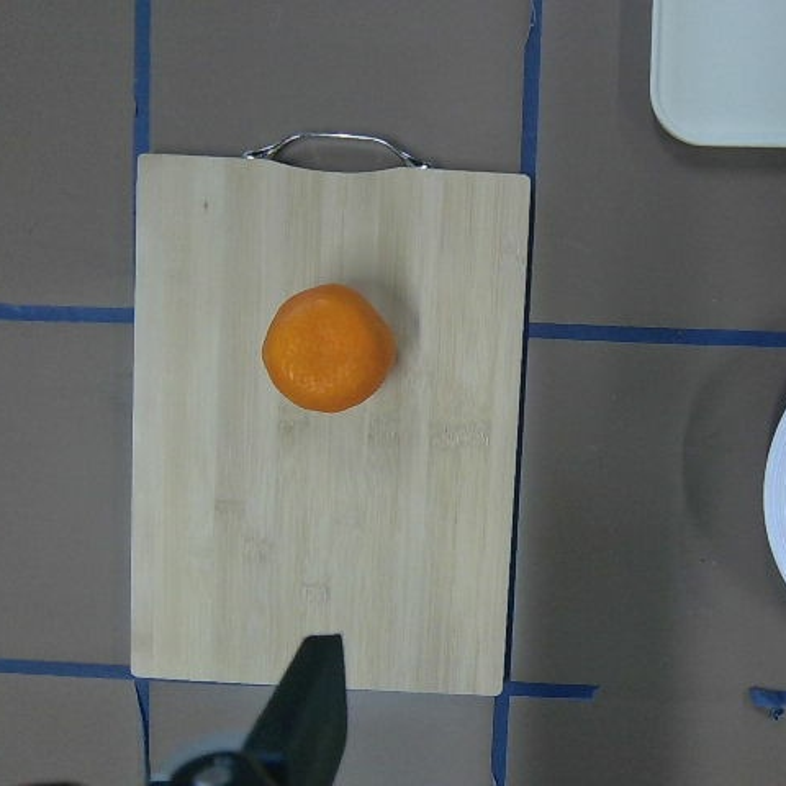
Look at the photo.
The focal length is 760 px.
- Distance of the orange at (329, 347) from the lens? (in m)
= 0.412
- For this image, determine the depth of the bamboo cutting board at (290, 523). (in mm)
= 489
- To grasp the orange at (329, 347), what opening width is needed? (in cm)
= 6.9
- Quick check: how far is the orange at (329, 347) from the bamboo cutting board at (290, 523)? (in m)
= 0.139
